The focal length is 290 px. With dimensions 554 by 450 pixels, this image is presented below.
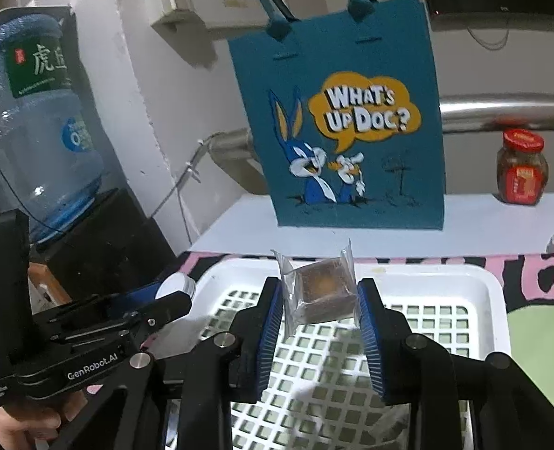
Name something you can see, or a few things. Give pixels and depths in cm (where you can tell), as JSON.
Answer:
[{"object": "water bottle", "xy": [26, 118]}, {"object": "red-lidded jar", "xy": [522, 167], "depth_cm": 27.0}, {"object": "basket", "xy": [488, 295], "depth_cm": 18.6}, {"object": "white jar", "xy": [178, 286], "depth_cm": 21.5}]

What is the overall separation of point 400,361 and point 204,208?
1.718 ft

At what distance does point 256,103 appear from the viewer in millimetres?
366

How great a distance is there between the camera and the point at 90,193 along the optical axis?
1.460ft

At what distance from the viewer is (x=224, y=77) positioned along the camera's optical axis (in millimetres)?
580

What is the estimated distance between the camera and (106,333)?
0.141m

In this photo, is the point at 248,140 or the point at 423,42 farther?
the point at 248,140

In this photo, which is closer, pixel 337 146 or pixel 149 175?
pixel 337 146

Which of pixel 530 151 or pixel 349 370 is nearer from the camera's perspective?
pixel 349 370

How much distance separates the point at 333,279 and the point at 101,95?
57.2 centimetres

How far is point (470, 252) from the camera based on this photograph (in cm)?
27.8

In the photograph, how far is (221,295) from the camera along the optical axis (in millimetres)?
337

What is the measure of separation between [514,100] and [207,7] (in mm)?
638

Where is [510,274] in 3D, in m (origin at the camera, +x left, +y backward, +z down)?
(-0.236, -0.219, 0.055)

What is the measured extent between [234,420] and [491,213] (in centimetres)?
39.6

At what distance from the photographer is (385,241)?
1.161 feet

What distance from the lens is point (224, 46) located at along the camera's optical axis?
0.566 meters

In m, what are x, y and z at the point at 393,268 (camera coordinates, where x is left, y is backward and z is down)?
(-0.109, -0.253, 0.043)
